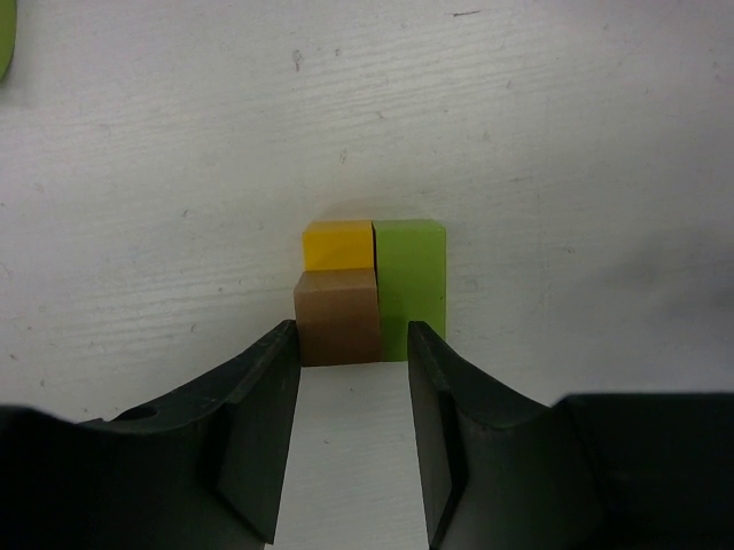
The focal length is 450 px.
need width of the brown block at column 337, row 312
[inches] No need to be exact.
1 inch.
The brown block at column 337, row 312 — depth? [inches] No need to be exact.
5 inches.
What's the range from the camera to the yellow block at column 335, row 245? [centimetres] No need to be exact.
16 centimetres.
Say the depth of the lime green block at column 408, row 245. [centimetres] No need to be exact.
15 centimetres.
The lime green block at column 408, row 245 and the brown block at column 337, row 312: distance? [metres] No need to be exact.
0.04 metres.
